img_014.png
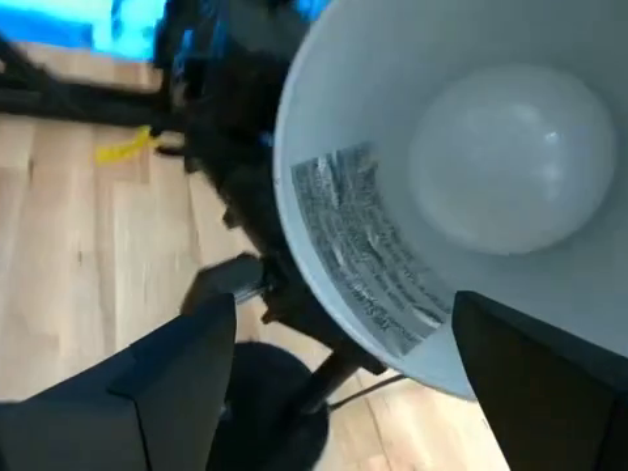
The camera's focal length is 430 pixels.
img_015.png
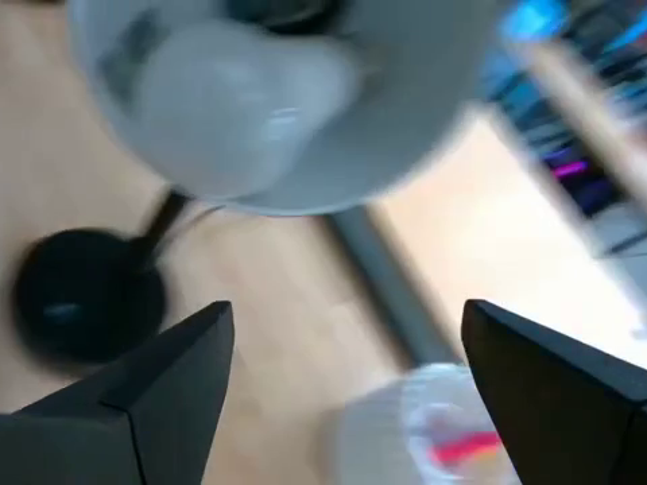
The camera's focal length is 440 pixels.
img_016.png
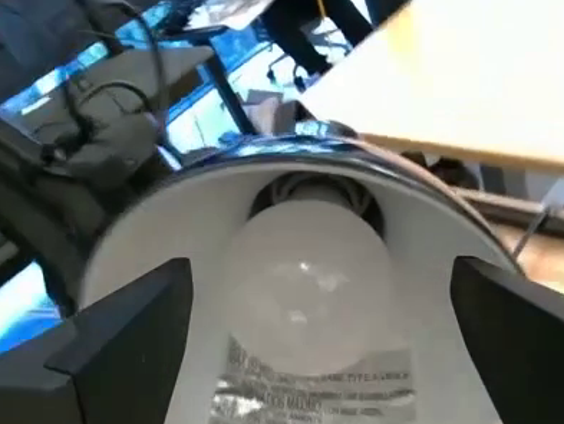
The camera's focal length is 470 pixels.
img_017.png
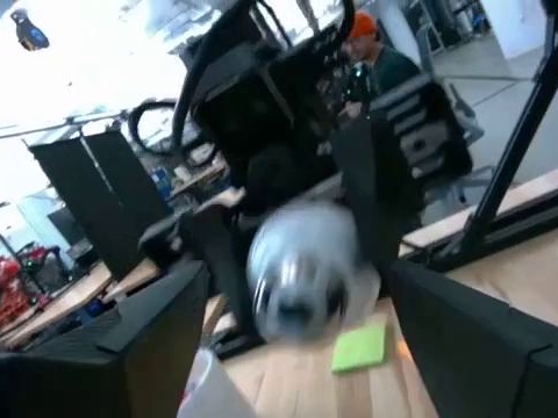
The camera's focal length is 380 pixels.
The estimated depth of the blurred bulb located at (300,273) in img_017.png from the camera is 114 mm.
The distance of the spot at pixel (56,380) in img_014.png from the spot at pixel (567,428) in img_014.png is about 365 mm.
